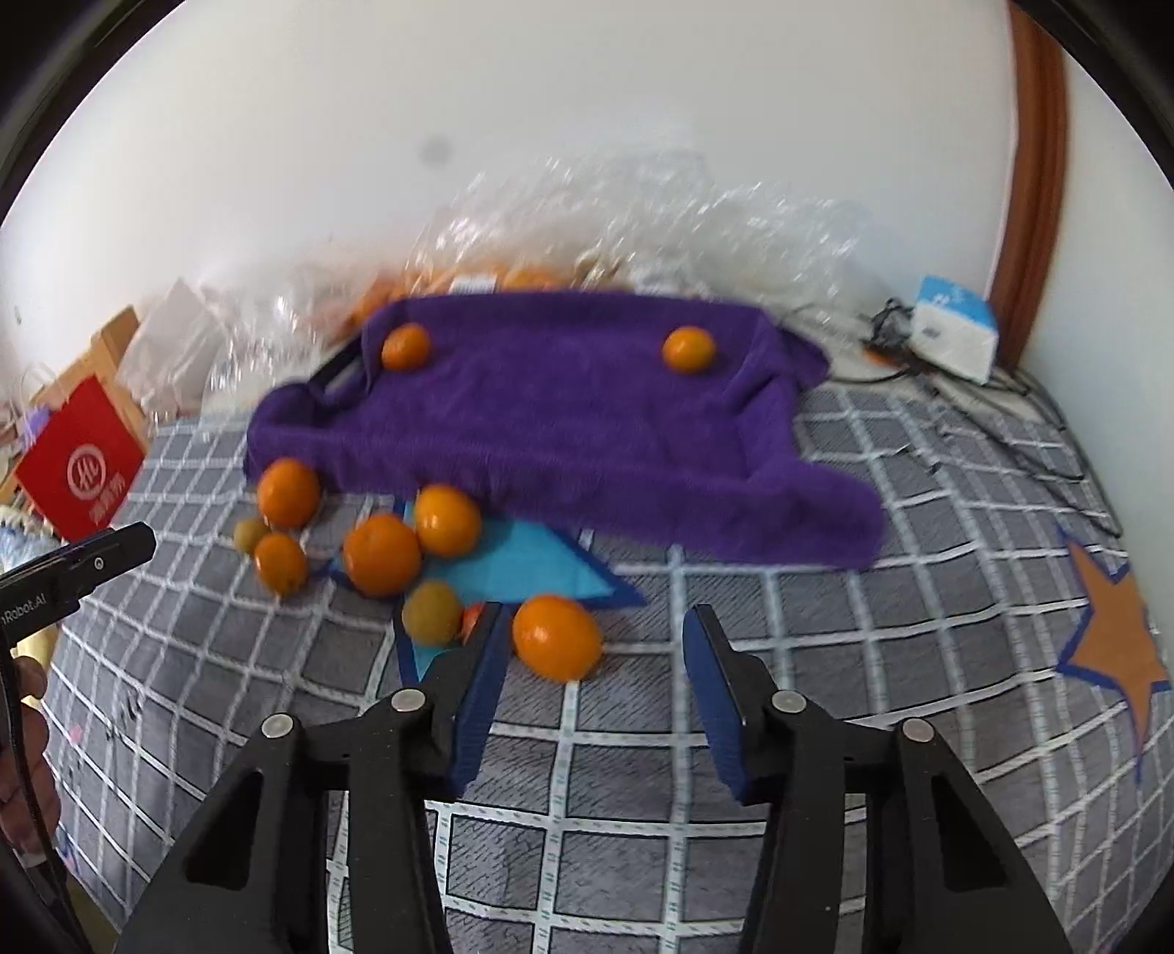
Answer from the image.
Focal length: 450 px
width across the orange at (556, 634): 3.6 centimetres.
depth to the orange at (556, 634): 15.9 centimetres.
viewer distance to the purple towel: 28.3 centimetres.
